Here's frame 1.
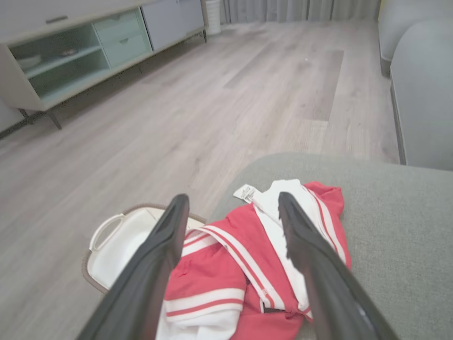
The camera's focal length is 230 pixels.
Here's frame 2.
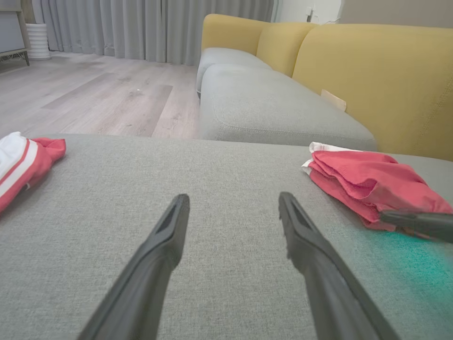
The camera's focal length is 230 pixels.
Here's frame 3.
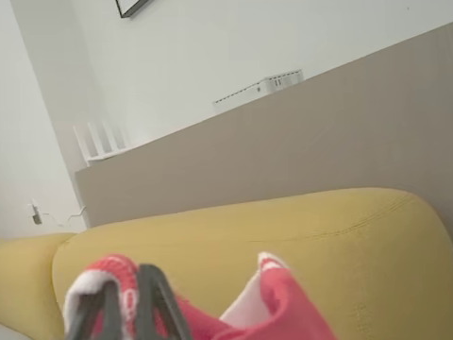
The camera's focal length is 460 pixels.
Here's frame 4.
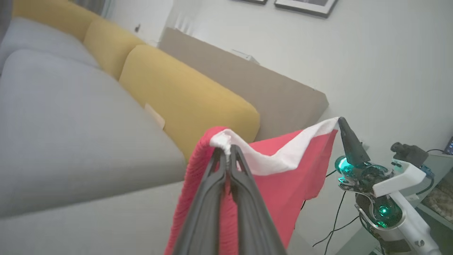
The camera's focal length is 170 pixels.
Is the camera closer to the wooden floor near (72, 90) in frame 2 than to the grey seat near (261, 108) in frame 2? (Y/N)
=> N
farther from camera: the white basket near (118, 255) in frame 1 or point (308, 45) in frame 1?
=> point (308, 45) in frame 1
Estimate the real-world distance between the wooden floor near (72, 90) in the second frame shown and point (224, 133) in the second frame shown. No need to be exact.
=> 1.8 meters
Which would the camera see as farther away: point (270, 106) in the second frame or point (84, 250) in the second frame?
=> point (270, 106) in the second frame
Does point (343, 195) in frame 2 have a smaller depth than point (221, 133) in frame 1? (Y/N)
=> Y
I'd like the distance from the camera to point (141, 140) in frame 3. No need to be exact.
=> 1.9 meters
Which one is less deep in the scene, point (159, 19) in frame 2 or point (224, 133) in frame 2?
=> point (224, 133) in frame 2
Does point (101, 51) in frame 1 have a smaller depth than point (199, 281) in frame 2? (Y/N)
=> N
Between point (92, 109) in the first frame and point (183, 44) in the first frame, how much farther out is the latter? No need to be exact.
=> 1.2 meters
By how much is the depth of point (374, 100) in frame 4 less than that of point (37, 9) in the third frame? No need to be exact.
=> 1.0 meters
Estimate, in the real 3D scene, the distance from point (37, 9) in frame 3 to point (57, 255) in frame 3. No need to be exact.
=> 1.0 meters
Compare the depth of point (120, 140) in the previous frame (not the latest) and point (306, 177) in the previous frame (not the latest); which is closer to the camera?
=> point (306, 177) in the previous frame (not the latest)
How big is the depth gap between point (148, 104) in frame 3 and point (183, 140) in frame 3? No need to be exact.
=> 0.5 meters
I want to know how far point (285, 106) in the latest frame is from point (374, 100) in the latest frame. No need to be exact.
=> 0.5 meters
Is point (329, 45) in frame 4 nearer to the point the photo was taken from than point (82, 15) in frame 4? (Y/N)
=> Y
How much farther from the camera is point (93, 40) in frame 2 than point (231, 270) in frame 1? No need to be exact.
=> 3.1 meters
